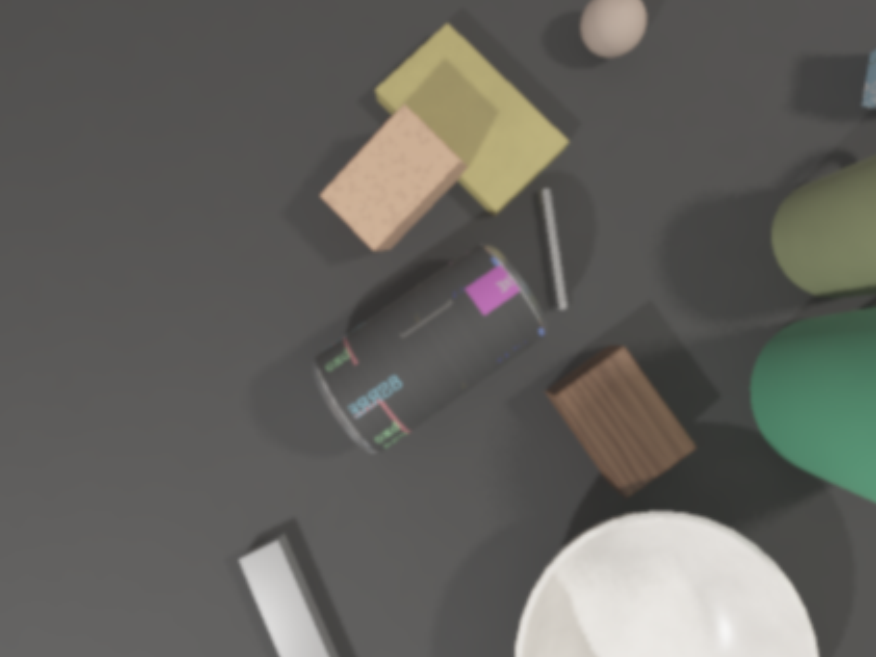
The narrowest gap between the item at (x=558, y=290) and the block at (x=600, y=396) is 1.3 inches.
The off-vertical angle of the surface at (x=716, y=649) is 57 degrees.
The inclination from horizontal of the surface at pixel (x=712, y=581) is 39 degrees.
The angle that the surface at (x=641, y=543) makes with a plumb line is 53 degrees.
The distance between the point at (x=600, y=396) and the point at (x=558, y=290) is 2.8 inches.
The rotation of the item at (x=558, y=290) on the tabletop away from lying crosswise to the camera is 83 degrees.
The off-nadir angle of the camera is 1 degree.
